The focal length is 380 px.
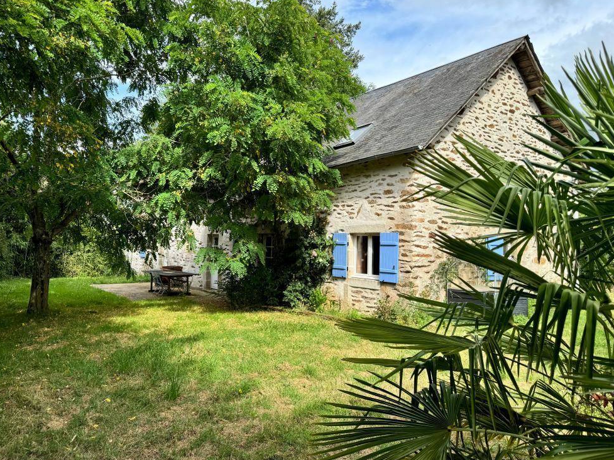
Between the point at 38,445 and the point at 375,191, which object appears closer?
the point at 38,445

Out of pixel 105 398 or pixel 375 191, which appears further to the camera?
pixel 375 191

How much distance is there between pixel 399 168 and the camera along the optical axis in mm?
8492

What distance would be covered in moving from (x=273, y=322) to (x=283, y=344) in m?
1.72

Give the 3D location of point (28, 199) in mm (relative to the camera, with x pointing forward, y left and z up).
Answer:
(6340, 4704, 512)

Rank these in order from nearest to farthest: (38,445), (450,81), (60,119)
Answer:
(38,445), (60,119), (450,81)

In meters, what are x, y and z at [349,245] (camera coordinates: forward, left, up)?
(9.52, -1.05, -0.38)

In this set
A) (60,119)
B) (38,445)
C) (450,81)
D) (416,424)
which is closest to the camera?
(416,424)

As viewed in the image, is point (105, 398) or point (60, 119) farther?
point (60, 119)

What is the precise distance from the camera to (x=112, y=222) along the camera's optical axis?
26.6 feet

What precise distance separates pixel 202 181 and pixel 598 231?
7.93m

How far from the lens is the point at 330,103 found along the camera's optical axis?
8370 millimetres

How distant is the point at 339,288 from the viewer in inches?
376

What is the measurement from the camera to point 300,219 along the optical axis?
28.1 feet

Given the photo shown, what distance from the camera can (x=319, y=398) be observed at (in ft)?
13.6

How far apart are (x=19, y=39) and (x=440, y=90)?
9.36 metres

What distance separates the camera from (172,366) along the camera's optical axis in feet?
16.7

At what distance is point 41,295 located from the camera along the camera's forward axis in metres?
8.16

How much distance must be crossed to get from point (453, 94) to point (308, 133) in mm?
4060

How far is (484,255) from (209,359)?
15.5 feet

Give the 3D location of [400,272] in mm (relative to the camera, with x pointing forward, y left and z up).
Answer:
(8340, -2002, -903)

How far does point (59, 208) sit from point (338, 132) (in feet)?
20.0

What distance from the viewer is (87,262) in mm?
18233
